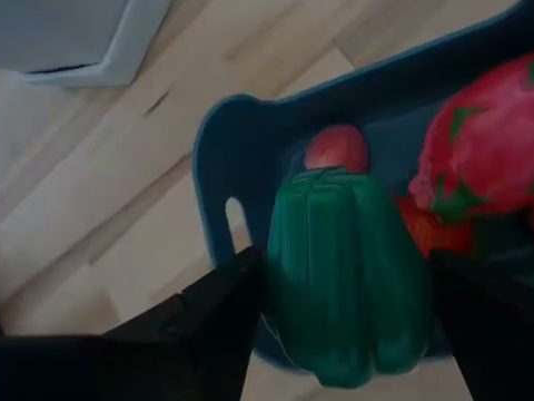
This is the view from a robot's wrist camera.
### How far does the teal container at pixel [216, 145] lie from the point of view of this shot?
approx. 14.2 cm

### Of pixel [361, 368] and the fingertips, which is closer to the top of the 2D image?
the fingertips

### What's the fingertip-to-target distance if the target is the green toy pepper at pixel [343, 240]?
approx. 2.7 cm

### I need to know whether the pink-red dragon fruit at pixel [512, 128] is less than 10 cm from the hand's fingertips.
yes

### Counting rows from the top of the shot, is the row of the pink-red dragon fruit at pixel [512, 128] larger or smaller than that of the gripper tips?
smaller

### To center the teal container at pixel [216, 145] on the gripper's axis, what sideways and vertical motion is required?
left by 4.8 cm and up by 2.8 cm

